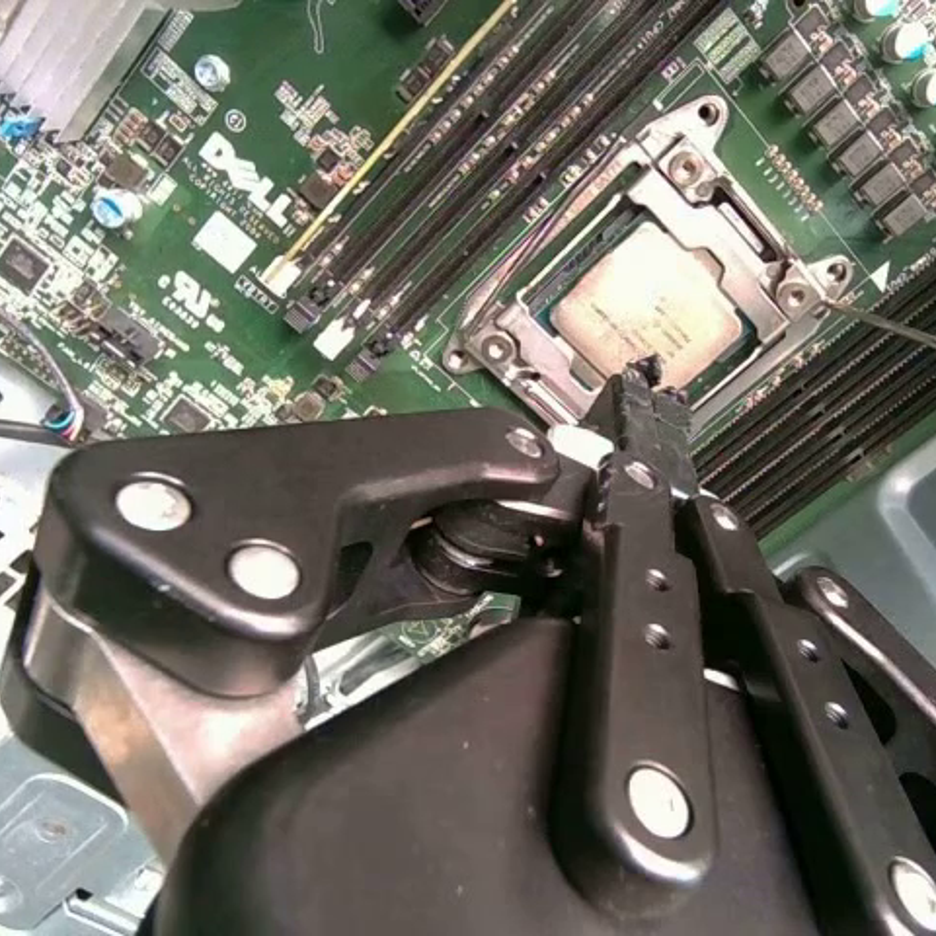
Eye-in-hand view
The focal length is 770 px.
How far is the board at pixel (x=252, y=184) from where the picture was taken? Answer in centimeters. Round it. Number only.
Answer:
20
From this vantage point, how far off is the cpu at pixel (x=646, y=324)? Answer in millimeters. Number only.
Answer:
212
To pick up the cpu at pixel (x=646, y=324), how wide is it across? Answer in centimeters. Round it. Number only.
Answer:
4
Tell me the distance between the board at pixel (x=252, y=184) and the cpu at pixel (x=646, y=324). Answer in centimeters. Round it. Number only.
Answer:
11
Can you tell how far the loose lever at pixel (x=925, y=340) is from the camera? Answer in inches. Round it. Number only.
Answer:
9
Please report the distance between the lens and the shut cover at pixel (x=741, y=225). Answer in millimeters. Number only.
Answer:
203
